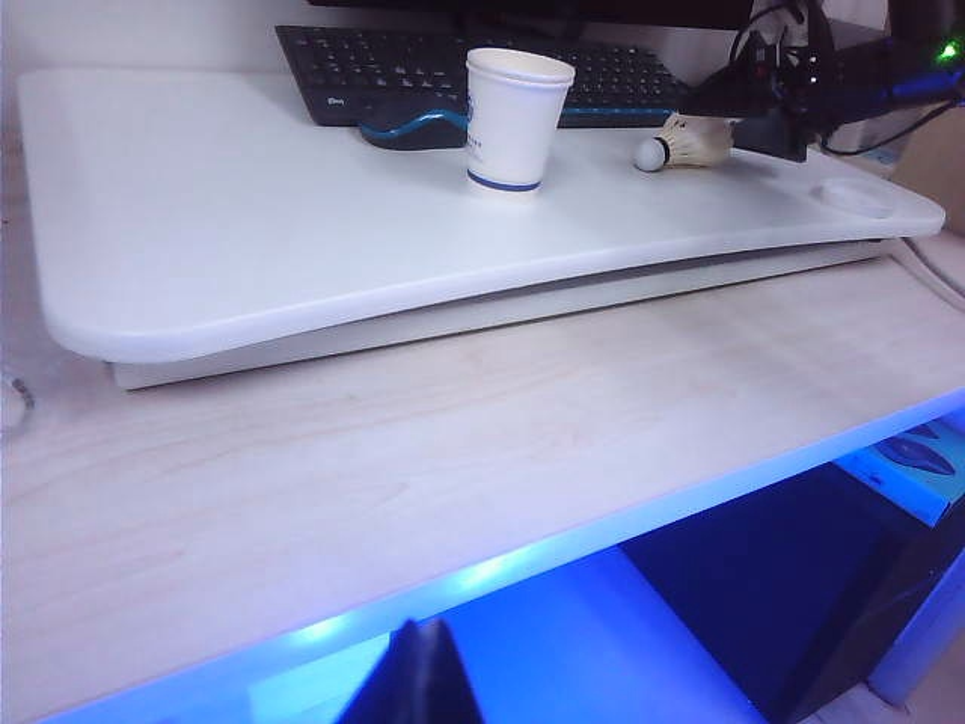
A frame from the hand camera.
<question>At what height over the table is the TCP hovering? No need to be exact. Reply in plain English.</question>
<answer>The drop is 10 cm.</answer>
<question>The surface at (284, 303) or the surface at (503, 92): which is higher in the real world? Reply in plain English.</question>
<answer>The surface at (503, 92) is higher.</answer>
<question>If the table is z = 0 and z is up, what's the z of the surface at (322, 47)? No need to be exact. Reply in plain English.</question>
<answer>Its height is 5 cm.</answer>
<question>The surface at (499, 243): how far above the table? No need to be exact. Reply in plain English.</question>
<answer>It's 0 cm up.</answer>
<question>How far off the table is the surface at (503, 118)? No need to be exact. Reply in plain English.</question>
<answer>Its height is 6 cm.</answer>
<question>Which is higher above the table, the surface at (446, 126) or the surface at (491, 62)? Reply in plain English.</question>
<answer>It's the surface at (491, 62).</answer>
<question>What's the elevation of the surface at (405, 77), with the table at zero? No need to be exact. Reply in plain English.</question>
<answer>It's 3 cm up.</answer>
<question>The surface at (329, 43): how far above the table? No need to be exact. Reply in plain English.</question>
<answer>Its height is 5 cm.</answer>
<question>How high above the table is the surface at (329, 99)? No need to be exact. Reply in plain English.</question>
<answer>It's 2 cm up.</answer>
